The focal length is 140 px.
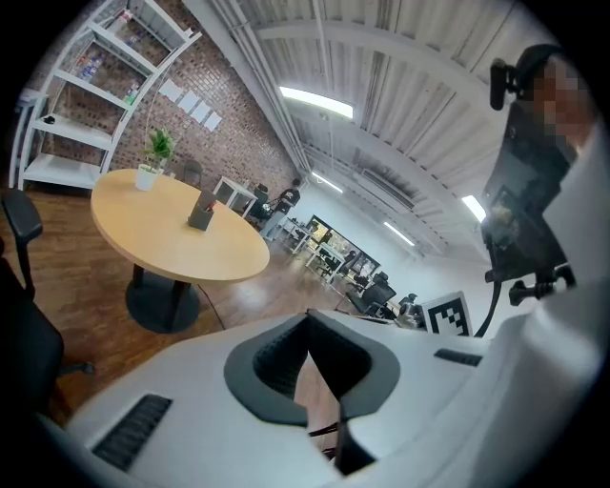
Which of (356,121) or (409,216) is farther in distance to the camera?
(409,216)

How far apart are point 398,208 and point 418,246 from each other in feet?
7.333

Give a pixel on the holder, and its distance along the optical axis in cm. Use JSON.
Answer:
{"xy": [201, 213], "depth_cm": 53.0}

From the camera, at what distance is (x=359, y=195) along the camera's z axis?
4561 mm

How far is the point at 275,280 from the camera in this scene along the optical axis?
2147 mm

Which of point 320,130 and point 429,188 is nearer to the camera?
point 429,188

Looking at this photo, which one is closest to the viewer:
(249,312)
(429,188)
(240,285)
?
(249,312)

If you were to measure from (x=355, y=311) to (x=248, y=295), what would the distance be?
2567 millimetres

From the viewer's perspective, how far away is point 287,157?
13.565 ft

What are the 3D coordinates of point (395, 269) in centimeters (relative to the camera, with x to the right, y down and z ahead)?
(300.3, 91.3, 436.6)

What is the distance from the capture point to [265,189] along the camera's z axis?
3.673 metres

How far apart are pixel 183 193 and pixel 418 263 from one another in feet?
19.228

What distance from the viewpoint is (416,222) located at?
341.1cm

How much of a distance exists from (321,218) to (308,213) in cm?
49.1

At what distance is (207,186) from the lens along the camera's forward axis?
2436 mm

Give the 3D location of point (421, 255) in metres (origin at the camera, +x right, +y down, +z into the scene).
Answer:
(3.947, 0.466, 4.127)

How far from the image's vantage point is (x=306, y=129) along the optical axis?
3.015 meters

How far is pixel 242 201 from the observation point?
3.682 m
